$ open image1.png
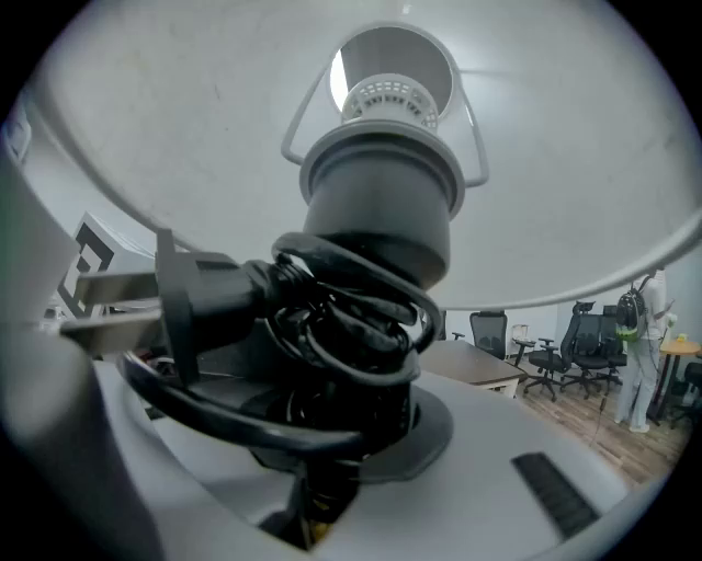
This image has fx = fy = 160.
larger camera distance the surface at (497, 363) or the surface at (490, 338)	The surface at (490, 338)
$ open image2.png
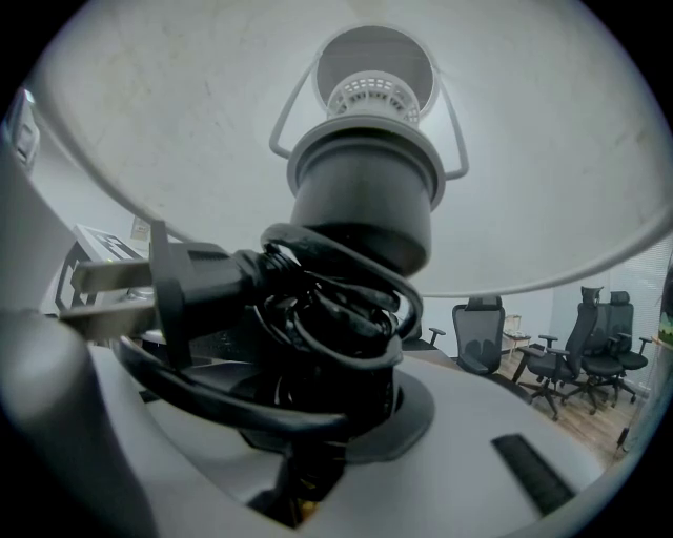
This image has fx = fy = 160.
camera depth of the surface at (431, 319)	185.8 centimetres
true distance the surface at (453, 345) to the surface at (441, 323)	39.6 centimetres
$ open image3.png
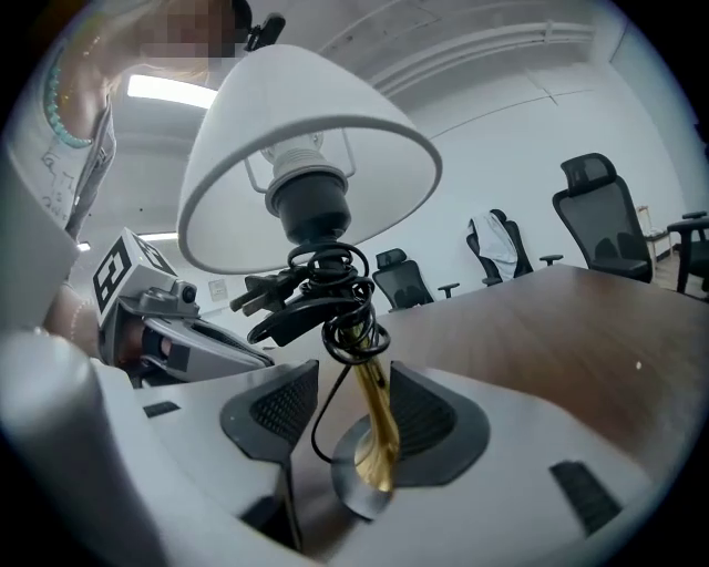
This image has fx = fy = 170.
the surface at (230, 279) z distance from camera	390.1 centimetres
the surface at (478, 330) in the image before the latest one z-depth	95.8 centimetres
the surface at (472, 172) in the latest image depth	124.8 centimetres
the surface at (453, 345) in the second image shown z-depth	176.7 centimetres
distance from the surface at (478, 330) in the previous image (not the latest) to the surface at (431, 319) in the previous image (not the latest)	92.9 centimetres
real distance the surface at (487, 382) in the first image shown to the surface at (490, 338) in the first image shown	125.5 centimetres
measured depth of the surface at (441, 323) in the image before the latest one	183.3 centimetres
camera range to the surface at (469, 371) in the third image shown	19.3 centimetres
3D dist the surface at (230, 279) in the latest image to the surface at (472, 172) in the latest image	528.1 centimetres
